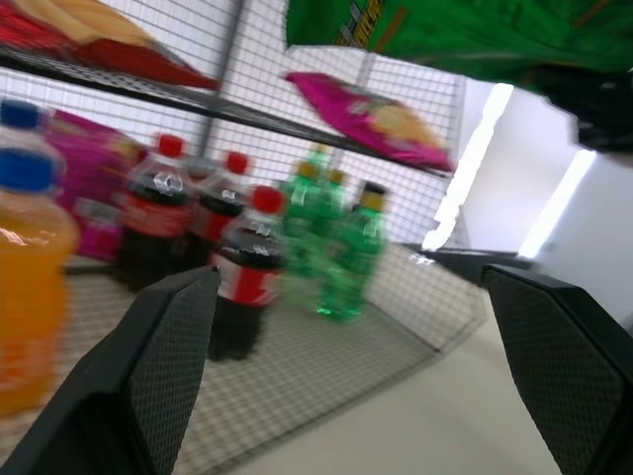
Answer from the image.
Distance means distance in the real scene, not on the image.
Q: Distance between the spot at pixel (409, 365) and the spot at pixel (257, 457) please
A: My estimate is 23.5 cm.
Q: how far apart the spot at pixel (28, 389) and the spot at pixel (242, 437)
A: Approximately 13.7 cm.
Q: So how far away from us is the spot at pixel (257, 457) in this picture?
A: 26.1 cm from the camera.
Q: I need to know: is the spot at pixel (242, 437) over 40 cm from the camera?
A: Nope.
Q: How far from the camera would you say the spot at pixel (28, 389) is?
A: That's 22.7 cm.
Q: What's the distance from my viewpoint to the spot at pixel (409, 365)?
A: It's 44.4 cm away.
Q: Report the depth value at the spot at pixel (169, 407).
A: Depth: 7.0 cm.
